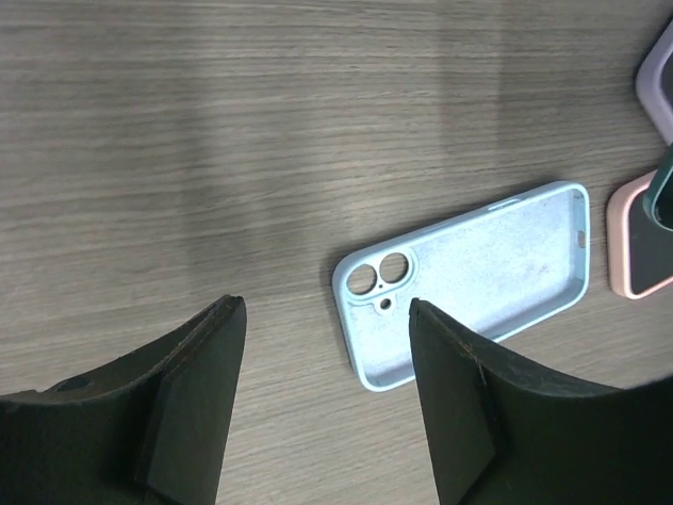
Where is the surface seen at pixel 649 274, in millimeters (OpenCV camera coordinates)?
(198, 14, 262)

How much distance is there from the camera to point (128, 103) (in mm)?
154

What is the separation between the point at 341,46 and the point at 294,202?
6.8 centimetres

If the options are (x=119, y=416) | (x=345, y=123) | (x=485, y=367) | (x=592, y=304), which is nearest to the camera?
(x=119, y=416)

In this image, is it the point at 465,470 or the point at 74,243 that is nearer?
the point at 465,470

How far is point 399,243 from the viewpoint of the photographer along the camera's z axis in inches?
7.99

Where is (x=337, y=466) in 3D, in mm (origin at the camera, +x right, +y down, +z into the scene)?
(0, 118, 228)

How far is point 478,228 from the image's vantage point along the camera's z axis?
22.0cm

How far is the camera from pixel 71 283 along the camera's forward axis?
0.162m

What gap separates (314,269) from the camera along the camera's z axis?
195 millimetres

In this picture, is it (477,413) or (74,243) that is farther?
(74,243)

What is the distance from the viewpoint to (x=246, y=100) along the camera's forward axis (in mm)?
167

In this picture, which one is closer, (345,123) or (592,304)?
(345,123)

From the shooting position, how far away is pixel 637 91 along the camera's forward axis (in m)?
0.234

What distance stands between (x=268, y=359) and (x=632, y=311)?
0.823ft

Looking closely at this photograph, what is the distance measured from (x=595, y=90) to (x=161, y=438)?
26.1 cm

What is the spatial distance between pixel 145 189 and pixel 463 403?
0.453 feet

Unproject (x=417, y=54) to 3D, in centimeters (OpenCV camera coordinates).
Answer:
(3.7, -8.9, 18.8)

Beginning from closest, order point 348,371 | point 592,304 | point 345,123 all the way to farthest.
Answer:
point 345,123, point 348,371, point 592,304

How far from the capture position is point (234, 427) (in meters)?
0.201

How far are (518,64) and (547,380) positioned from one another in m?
0.185

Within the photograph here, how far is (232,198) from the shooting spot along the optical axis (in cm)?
17.5

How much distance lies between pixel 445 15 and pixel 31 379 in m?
0.234
